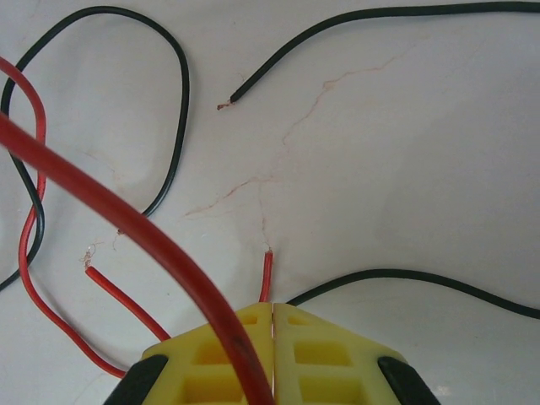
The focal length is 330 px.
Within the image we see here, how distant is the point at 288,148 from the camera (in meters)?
0.14

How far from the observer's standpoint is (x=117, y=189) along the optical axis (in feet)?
0.52

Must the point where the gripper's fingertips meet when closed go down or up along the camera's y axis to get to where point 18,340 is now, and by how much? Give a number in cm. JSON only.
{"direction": "down", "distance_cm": 3.9}

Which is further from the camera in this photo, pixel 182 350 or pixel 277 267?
pixel 277 267

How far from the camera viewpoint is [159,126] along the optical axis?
15.5 cm

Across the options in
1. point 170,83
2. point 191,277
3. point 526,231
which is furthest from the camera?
point 170,83

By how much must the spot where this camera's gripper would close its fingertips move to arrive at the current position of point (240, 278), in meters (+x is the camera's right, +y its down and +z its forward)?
(-0.013, -0.001, 0.048)

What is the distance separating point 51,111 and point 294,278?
151 millimetres

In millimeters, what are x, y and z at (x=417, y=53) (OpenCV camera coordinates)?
(57, -57, 127)

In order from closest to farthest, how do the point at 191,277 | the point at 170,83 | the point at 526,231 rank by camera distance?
the point at 191,277
the point at 526,231
the point at 170,83

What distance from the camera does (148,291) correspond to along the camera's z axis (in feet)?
0.50

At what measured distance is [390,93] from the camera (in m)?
0.13

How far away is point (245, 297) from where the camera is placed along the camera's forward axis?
0.462 ft

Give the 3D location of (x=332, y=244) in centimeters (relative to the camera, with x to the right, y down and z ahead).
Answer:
(2.6, 1.7, 13.2)

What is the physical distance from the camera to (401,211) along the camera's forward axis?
126mm

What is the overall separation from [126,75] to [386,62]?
0.12 meters

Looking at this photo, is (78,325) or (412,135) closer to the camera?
(412,135)

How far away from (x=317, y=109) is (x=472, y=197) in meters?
0.07

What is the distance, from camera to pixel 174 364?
6.2 cm

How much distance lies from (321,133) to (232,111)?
4.0 cm

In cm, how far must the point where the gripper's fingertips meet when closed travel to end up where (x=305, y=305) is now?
4.3

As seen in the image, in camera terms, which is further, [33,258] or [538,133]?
[33,258]

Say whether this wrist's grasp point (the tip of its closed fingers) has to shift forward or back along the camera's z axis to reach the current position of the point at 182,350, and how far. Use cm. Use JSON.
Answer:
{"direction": "back", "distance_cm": 2.7}

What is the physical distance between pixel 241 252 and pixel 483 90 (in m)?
0.11

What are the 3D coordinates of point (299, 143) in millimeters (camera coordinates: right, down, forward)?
(13, -25, 137)

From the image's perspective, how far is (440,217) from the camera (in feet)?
0.40
